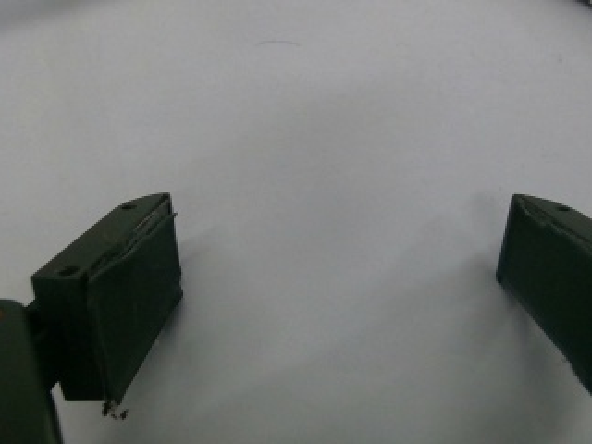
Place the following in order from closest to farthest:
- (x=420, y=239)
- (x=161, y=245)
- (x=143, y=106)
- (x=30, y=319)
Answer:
1. (x=30, y=319)
2. (x=161, y=245)
3. (x=420, y=239)
4. (x=143, y=106)

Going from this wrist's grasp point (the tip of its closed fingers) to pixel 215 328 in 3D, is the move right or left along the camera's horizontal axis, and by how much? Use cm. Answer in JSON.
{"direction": "left", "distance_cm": 3.5}

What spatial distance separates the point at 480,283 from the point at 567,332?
31 millimetres

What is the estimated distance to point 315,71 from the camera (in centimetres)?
13.6

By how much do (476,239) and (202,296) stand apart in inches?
2.98

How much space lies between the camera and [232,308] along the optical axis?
0.341ft

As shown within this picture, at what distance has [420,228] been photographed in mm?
111

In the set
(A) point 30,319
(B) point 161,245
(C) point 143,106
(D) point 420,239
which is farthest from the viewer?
(C) point 143,106

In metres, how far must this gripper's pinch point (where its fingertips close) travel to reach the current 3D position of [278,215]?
0.022

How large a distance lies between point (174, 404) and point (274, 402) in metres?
0.023

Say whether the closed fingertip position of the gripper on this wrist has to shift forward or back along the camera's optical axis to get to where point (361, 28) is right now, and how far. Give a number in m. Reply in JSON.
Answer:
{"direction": "forward", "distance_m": 0.031}

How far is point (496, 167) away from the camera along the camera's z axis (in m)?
0.118

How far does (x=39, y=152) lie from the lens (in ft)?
0.410

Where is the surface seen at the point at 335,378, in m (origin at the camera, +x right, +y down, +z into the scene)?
(0.010, 0.038, 0.096)

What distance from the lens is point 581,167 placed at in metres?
0.117

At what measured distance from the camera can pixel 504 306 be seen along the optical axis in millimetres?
101

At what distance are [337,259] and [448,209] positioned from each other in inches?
1.39

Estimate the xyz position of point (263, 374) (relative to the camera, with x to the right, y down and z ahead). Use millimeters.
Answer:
(-8, 37, 97)

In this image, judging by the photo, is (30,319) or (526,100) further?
(526,100)

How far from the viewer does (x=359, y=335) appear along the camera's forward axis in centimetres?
10.0

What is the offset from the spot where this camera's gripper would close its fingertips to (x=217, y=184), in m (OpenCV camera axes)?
(-0.038, -0.019, 0.006)

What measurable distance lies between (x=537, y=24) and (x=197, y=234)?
0.468 ft

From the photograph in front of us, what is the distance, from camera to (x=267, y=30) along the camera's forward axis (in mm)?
144

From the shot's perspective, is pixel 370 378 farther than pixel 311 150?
No

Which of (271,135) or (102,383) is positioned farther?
(271,135)

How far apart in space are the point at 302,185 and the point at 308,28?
2.57 inches

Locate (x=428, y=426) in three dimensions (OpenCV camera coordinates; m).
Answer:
(0.031, 0.047, 0.091)
